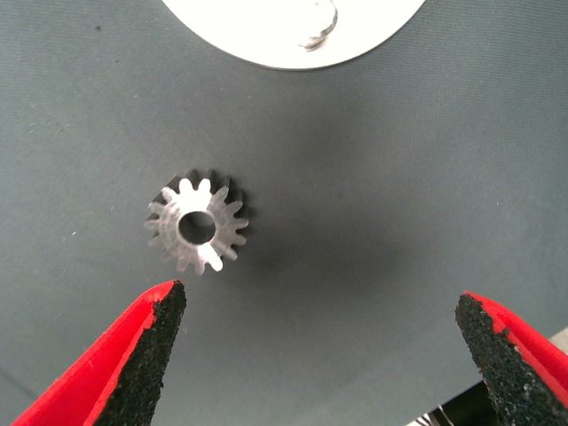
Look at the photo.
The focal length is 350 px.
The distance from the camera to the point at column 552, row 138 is 0.174m.
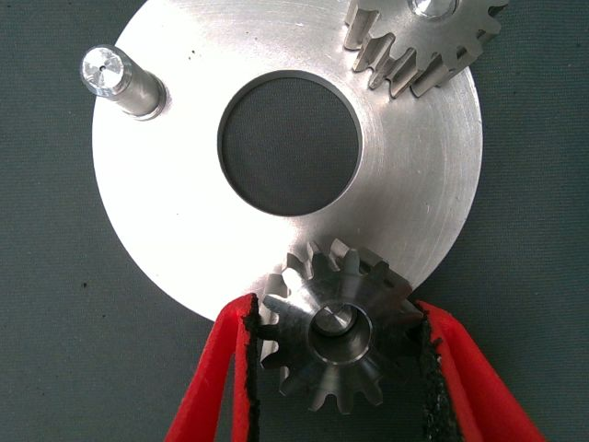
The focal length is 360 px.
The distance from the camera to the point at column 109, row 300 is 0.131m.
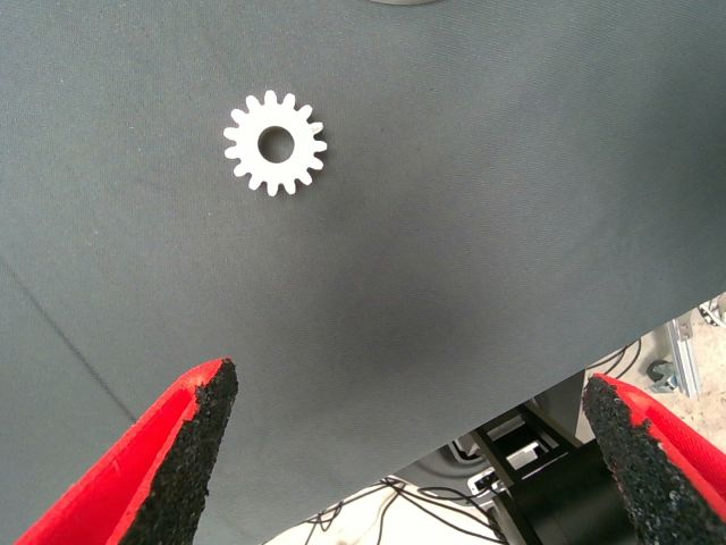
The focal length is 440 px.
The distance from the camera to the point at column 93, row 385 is 0.217m.
